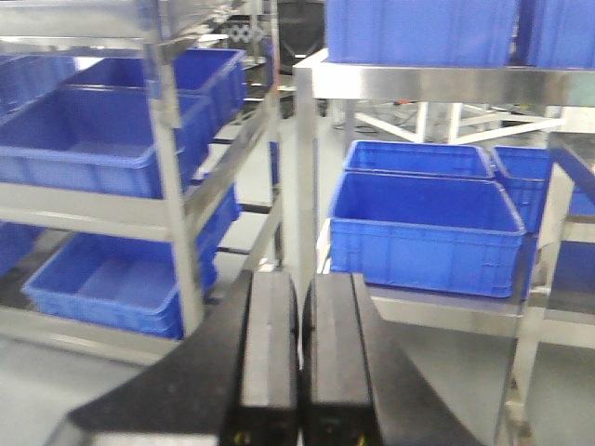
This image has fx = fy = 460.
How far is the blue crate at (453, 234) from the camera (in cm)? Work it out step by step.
Real size: about 40.8 cm
Edges: (331, 221), (521, 242)
Apparent size = sqrt((521 - 331)^2 + (242 - 221)^2) = 191 px
Distance = focal length * real size / apparent size = 460 * 40.8 / 191 = 98.3 cm
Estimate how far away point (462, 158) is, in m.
1.571
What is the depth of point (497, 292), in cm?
105.3
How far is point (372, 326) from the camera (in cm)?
9.1
